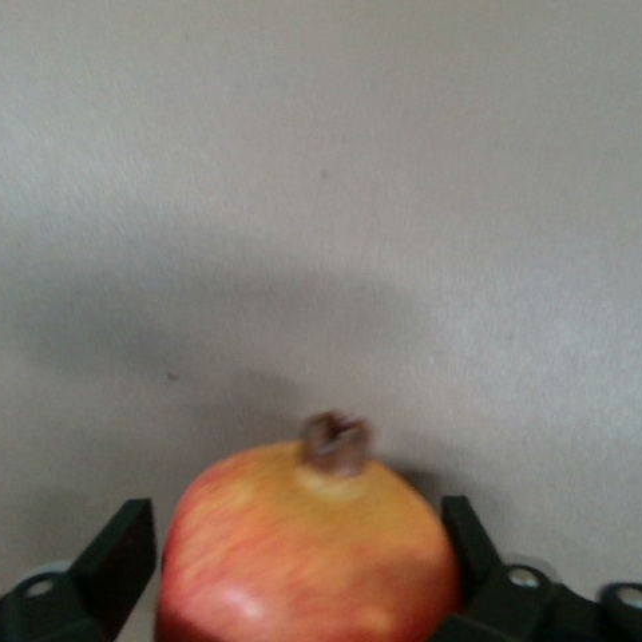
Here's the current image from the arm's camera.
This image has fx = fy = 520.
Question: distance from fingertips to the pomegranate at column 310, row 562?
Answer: ~6 centimetres

